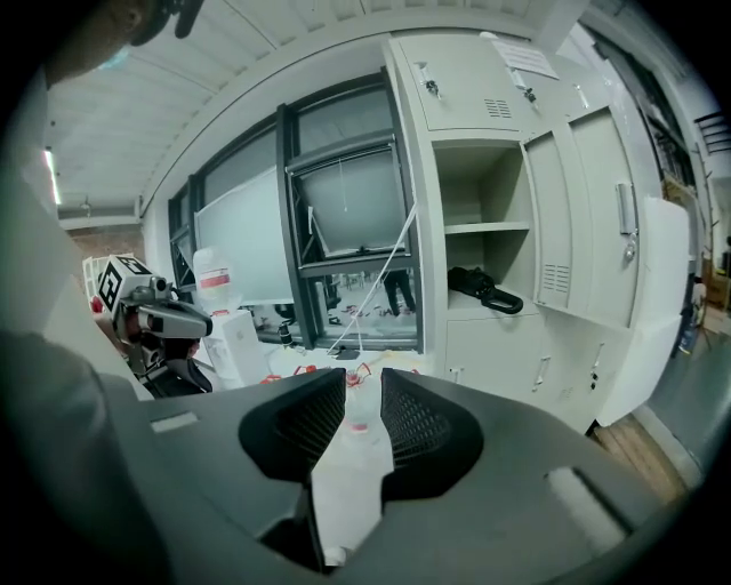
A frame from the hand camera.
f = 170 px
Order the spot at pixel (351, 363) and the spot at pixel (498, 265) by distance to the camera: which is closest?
the spot at pixel (498, 265)

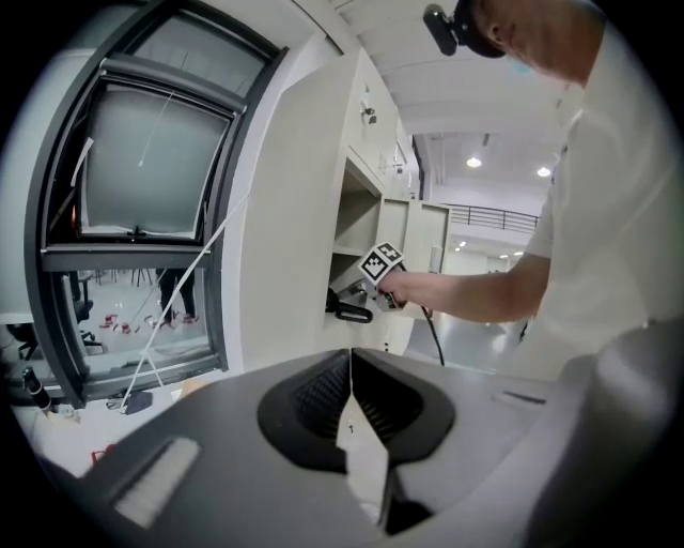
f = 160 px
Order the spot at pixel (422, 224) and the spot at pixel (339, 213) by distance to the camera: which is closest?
the spot at pixel (422, 224)

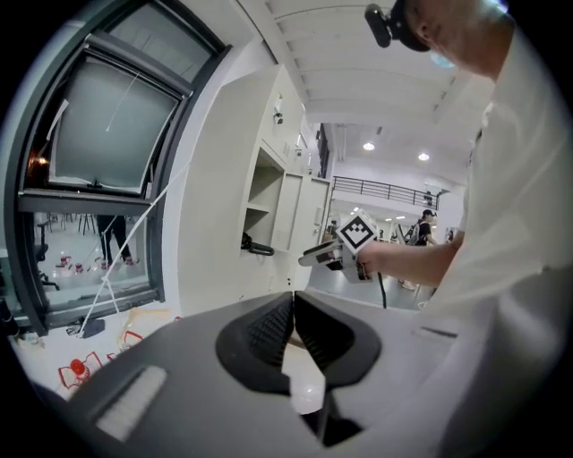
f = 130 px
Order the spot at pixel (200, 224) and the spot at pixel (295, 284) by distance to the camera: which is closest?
the spot at pixel (200, 224)

